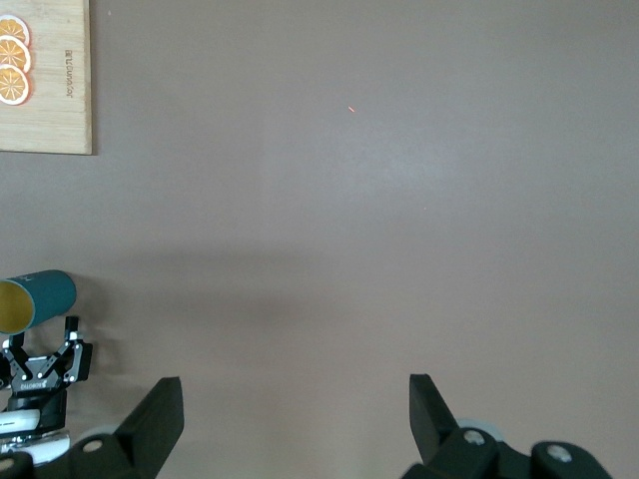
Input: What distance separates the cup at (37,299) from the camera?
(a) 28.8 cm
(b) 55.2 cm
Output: b
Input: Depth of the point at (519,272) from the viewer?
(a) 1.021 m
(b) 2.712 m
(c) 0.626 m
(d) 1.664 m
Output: c
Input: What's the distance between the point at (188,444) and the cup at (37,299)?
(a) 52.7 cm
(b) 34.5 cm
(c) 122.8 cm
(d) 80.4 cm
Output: b
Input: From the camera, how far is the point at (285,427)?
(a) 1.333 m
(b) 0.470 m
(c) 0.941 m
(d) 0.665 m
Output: d
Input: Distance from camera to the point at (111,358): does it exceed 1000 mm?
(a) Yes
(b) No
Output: b
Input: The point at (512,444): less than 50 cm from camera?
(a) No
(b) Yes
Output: a
